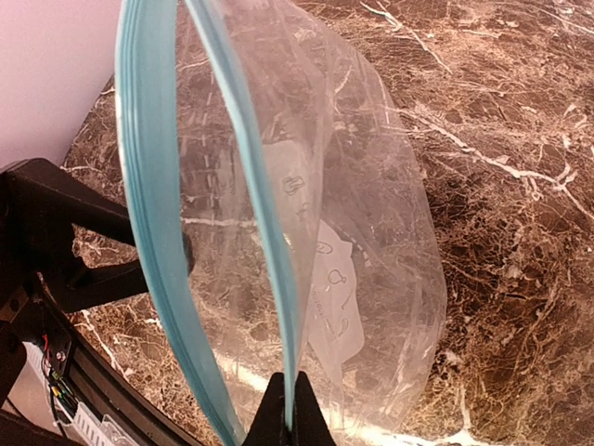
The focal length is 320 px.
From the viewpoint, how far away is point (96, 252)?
36.5 centimetres

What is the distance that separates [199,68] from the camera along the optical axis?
350mm

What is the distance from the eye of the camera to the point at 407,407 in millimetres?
199

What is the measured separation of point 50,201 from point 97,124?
480mm

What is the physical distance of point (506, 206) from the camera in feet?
0.706

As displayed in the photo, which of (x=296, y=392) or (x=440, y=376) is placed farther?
(x=440, y=376)

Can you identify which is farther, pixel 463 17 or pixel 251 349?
pixel 463 17

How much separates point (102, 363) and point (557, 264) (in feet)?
1.540

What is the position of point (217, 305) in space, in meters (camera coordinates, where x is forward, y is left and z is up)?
(0.280, 0.065, -0.074)

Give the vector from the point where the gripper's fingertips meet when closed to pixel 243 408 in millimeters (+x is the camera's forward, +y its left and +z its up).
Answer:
(147, 39, -106)

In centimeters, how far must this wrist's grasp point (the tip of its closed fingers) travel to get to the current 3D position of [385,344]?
14.9

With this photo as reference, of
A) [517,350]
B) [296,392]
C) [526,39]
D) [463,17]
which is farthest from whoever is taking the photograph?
[463,17]

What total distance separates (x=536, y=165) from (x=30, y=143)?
0.733 meters

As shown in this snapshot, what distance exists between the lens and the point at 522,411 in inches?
6.45

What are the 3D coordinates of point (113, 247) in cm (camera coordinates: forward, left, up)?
(35.5, 21.8, -3.0)

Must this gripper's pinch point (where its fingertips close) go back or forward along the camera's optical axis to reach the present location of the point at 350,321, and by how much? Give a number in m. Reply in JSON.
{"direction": "forward", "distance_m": 0.132}

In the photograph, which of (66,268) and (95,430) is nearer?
(66,268)

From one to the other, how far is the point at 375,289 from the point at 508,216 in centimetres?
12.4

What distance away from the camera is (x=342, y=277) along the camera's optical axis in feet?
0.770

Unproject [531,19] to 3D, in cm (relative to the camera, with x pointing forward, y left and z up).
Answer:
(24.6, -28.9, 24.2)

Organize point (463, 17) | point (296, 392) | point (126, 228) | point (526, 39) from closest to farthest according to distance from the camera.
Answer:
point (296, 392) < point (126, 228) < point (526, 39) < point (463, 17)

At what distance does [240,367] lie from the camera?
0.253 meters

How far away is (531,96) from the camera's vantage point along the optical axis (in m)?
0.228

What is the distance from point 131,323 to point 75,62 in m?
0.521

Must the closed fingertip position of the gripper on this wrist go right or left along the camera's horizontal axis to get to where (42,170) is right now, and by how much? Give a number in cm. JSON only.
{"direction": "left", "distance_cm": 9.4}

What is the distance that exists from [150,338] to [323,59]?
344 millimetres

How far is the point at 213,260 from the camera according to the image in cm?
29.5
